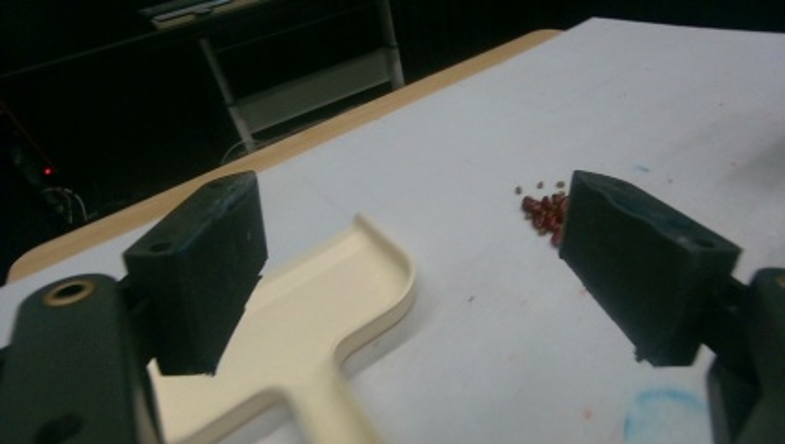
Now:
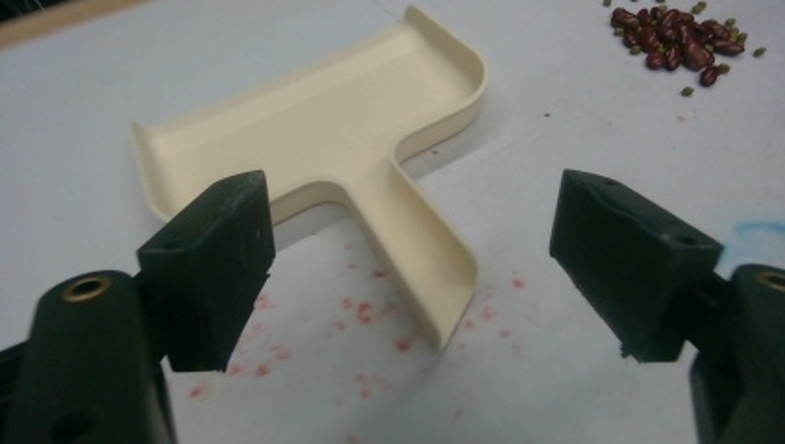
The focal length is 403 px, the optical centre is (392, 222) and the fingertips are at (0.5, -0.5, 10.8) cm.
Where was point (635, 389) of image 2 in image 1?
out of view
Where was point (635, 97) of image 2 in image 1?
[545, 274]
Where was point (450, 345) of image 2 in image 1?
out of view
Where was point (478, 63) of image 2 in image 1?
[405, 258]
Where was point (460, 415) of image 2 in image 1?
out of view
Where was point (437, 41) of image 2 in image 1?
[378, 240]
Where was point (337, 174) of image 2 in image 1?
[284, 380]
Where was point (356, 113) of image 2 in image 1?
[309, 313]
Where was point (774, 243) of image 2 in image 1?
[670, 411]
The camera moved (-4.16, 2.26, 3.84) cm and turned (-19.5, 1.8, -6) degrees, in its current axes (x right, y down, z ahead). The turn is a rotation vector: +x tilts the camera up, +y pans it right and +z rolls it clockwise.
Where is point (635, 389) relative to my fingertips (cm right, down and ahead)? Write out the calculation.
Same point in image 1: out of view, so can't triangulate
Depth ~ 13.4 cm
Right of the camera = (x - centre x) * depth / focal length = (635 - 392) * 13.4 / 403 = 8.1 cm
Down from the camera = (y - centre y) * depth / focal length = (389 - 222) * 13.4 / 403 = 5.6 cm
From the fingertips = (right, down, depth) - fingertips = (8.1, 5.6, 13.4) - (0.5, -0.5, 10.8) = (7.6, 6.1, 2.6) cm
Would the fingertips close on that exact spot? no
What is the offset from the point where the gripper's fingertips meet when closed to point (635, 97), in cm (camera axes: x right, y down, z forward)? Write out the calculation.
Same point in image 1: (545, 274)
Lens distortion: small
Without the rotation = (545, 274) rotated by (19.5, -1.8, 6) degrees = (533, 151)
Shift in x = 533 - 635 = -102 px
Pixels from centre = 533 - 392 = 141 px
Depth = (focal length * move right - pixels from centre * move ahead) / shift = (403 * (-4.16) - 141 * 3.84) / (-102) = (-1676.48 - 541.44) / (-102) = -2217.92 / (-102) = 21.7 cm
Right of the camera ~ 13.2 cm
Down from the camera ~ -6.9 cm
From the fingertips = (right, down, depth) - fingertips = (13.2, -6.9, 21.7) - (0.5, -0.5, 10.8) = (12.7, -6.4, 10.9) cm
Would the fingertips close on that exact spot? no
